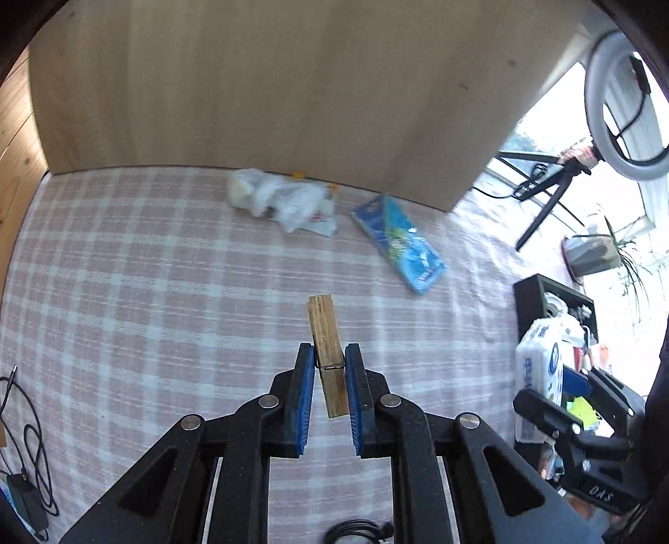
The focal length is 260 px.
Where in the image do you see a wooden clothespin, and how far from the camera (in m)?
(327, 347), 0.094 m

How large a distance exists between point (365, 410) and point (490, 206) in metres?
0.278

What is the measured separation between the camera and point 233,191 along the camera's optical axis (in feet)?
0.527

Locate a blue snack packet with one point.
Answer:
(397, 242)

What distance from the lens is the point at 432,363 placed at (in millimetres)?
160

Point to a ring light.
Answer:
(626, 83)

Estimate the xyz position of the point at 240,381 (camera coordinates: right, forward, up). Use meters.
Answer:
(-0.050, 0.127, -0.055)

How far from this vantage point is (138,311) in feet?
0.414

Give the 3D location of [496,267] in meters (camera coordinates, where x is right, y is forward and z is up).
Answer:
(0.161, 0.213, 0.014)

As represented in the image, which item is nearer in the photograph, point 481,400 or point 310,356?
point 310,356

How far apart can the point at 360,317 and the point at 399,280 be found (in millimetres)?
40

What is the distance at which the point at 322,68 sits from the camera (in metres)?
0.144

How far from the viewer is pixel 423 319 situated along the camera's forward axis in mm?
169

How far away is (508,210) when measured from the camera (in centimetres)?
26.1

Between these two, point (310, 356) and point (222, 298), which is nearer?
point (310, 356)

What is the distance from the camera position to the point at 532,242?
0.853 feet

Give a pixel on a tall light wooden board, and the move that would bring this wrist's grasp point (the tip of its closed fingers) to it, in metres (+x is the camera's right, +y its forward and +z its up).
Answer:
(250, 83), offset (-0.061, 0.015, 0.185)

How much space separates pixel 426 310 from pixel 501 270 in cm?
11.5

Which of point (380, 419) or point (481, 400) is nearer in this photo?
point (380, 419)

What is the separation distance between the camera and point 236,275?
0.144 metres
